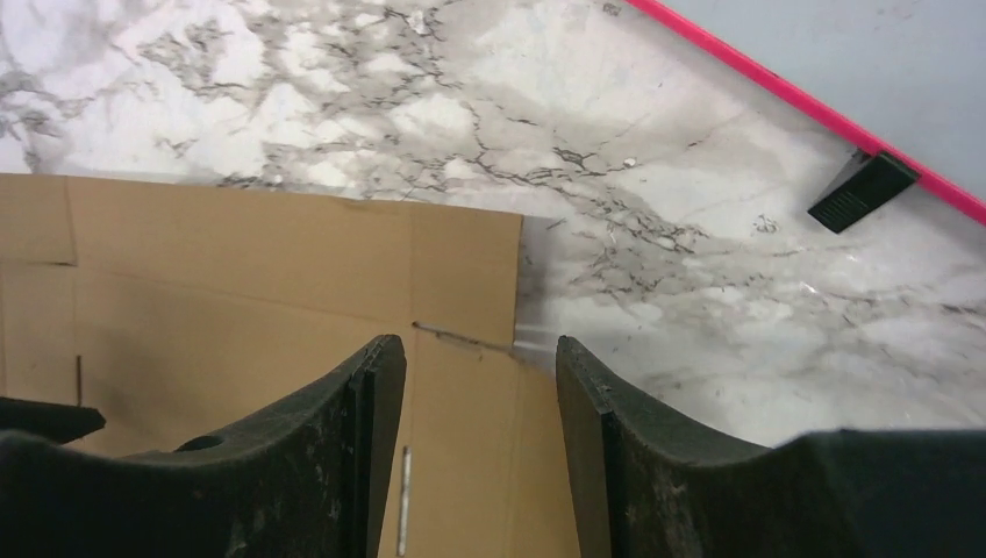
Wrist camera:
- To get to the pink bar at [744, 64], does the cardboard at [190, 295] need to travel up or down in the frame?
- up
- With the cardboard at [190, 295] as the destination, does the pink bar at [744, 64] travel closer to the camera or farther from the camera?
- farther
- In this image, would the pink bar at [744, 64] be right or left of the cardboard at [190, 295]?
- right
